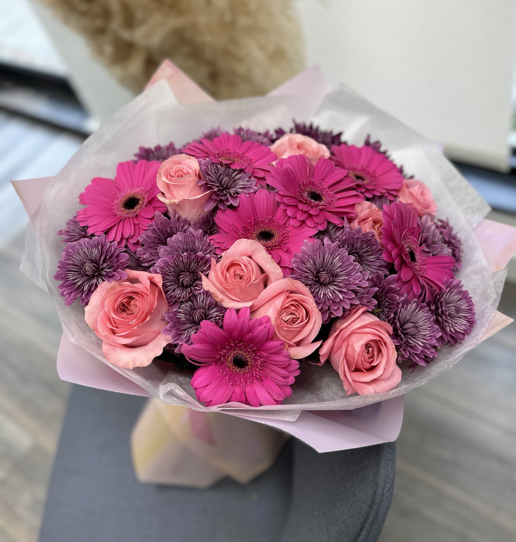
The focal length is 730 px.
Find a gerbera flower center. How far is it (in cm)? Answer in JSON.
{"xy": [267, 232], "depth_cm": 62.4}
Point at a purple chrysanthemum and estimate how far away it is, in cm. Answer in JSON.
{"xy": [329, 277], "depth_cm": 59.0}
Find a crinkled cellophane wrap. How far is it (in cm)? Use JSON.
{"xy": [259, 114], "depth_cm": 78.5}
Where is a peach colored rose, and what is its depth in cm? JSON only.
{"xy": [129, 318], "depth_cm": 59.7}
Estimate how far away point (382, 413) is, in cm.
65.6
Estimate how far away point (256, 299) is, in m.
0.60
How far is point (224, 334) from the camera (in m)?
0.58
